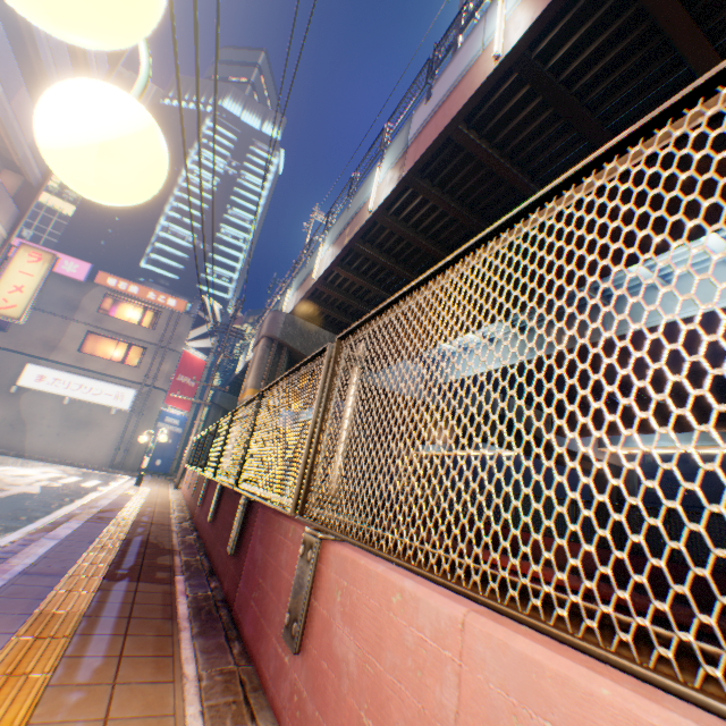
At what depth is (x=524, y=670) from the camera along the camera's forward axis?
94 centimetres

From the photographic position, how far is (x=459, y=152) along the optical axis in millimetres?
9117

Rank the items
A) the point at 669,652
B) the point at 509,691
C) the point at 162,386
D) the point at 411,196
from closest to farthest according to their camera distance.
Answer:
the point at 669,652, the point at 509,691, the point at 411,196, the point at 162,386

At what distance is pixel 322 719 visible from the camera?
1651mm

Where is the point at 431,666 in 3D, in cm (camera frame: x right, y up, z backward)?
(23, -101, -121)

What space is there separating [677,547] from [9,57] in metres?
20.3

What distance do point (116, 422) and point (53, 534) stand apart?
22801 millimetres

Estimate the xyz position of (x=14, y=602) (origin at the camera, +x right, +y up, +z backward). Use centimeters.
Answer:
(-279, -192, -290)

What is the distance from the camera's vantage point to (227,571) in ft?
13.4

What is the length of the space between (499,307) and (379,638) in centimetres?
1187

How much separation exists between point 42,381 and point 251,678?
28.2 meters

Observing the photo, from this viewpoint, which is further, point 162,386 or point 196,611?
point 162,386

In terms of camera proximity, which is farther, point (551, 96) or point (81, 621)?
point (551, 96)

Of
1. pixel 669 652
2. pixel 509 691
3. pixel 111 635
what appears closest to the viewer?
pixel 669 652

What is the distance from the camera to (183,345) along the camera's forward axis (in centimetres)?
2758

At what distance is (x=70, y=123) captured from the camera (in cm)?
81

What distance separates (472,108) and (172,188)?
6363 cm

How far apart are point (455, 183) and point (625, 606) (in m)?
12.0

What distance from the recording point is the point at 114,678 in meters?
2.19

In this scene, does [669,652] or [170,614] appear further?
[170,614]

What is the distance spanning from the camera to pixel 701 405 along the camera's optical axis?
61.8 feet

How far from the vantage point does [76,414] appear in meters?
23.4

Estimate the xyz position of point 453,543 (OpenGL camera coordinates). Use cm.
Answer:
(373, -749, -1503)
